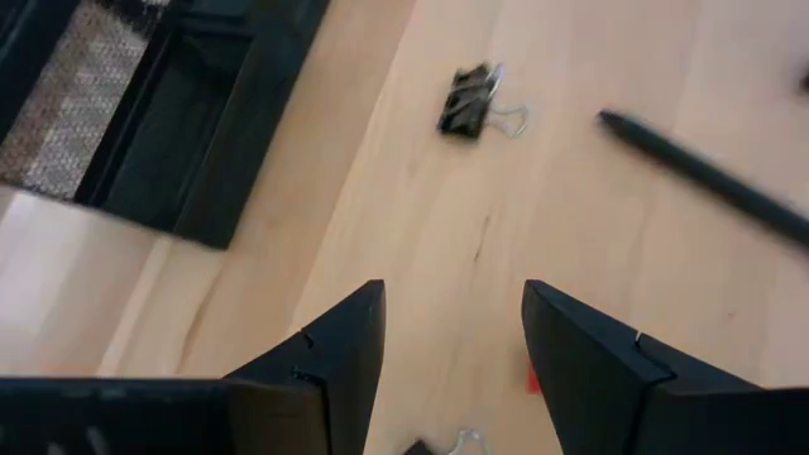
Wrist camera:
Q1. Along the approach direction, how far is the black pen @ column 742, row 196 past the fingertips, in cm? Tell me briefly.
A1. About 6.6 centimeters along the axis.

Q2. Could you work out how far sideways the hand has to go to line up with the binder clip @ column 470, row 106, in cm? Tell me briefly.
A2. Maybe 1.9 centimeters to the right.

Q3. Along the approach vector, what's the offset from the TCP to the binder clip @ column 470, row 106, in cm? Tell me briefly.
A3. About 10.6 centimeters.

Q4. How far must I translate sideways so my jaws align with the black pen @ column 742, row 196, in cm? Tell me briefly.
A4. 12.8 centimeters to the right or so.

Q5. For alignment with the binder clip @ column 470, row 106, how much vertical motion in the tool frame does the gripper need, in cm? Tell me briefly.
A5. Jog 4.5 centimeters up.

